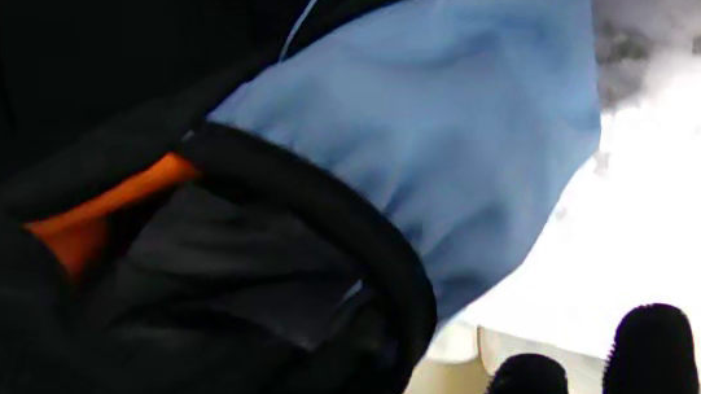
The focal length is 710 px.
the side pocket near [245, 244] z-depth	0.130 meters
the spot at pixel [218, 248]/the spot at pixel [486, 5] closer to camera	the spot at pixel [218, 248]
Distance (the spot at pixel [218, 248], the side pocket near [245, 244])	0.005 meters
the spot at pixel [232, 230] or the spot at pixel [577, 312] in front	the spot at pixel [232, 230]
